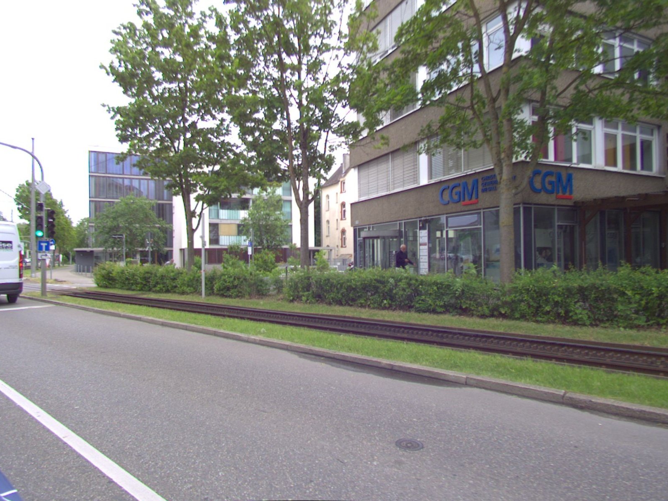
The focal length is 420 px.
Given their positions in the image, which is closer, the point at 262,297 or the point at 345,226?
the point at 262,297

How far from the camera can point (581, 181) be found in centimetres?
1511

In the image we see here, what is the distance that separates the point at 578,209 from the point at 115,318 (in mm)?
15223

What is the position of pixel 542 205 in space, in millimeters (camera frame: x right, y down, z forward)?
(6944, -1473, 14423)

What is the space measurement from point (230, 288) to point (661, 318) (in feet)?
38.4

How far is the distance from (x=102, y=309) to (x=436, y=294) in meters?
9.55

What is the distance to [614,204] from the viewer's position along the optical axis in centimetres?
1401

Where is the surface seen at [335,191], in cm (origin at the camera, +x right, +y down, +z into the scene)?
(9, -783, 5643)

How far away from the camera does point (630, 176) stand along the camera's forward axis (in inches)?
643

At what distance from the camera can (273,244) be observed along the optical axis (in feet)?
130

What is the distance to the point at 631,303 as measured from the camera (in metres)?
8.08

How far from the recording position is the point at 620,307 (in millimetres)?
8187

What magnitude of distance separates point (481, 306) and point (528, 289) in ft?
3.42

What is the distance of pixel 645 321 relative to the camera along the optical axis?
7.95m

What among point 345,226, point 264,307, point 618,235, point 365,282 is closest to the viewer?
point 365,282

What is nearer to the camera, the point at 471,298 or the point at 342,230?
the point at 471,298

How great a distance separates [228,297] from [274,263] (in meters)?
9.62

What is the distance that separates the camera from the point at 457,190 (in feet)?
53.7

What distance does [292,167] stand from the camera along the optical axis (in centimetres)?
1406

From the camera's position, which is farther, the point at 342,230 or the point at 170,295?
the point at 342,230

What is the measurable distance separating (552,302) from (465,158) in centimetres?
852

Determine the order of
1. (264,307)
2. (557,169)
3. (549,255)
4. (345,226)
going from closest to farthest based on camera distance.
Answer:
(264,307) < (557,169) < (549,255) < (345,226)

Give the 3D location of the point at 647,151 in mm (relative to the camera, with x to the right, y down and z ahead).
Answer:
(12551, -3862, 17685)
